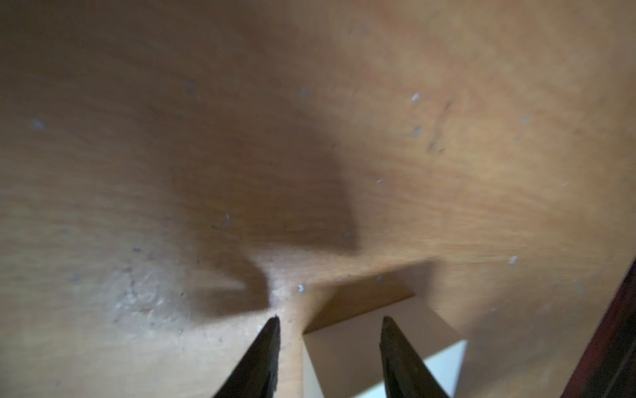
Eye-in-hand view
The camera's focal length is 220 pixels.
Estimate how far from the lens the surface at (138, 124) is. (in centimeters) roughly 6.6 centimeters
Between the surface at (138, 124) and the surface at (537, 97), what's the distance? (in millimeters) roughly 207 millimeters
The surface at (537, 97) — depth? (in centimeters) roughly 13.9 centimeters
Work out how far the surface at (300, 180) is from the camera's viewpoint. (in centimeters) roughly 9.2 centimeters
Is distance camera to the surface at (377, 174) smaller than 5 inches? yes
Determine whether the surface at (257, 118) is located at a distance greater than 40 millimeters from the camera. yes
